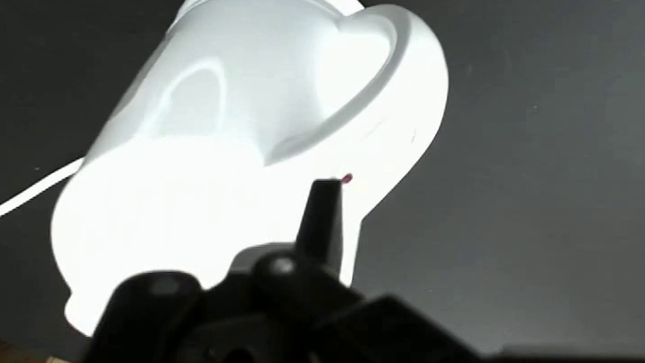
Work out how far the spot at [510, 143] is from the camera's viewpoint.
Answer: Around 43.9 cm.
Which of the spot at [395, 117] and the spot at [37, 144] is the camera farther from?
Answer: The spot at [37, 144].
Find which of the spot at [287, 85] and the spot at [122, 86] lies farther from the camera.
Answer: The spot at [122, 86].
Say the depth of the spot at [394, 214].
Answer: Around 49.3 cm.
